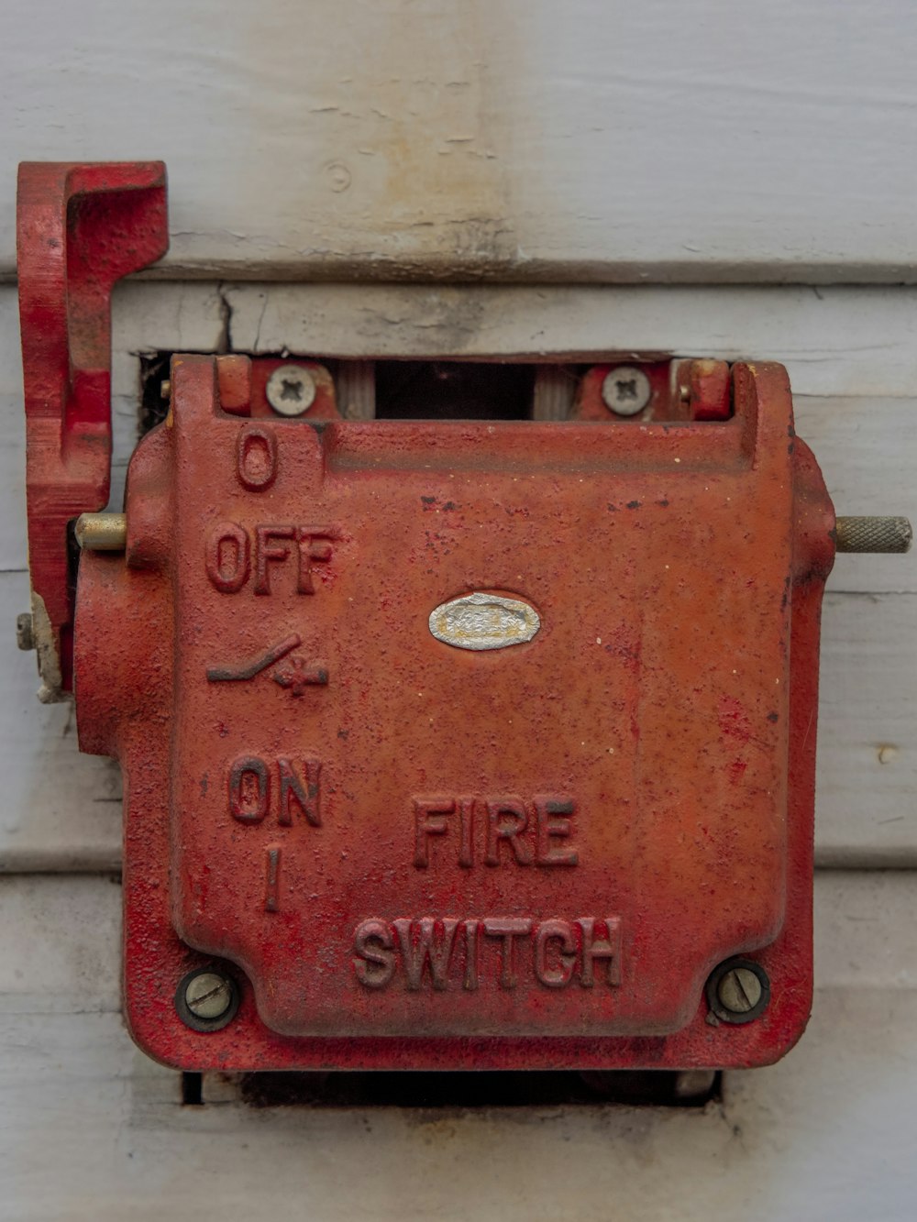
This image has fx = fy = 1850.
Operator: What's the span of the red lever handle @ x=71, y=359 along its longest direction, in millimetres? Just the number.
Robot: 152
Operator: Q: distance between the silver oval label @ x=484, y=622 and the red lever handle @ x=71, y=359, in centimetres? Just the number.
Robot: 15.0
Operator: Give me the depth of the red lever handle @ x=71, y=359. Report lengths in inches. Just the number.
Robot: 21.1
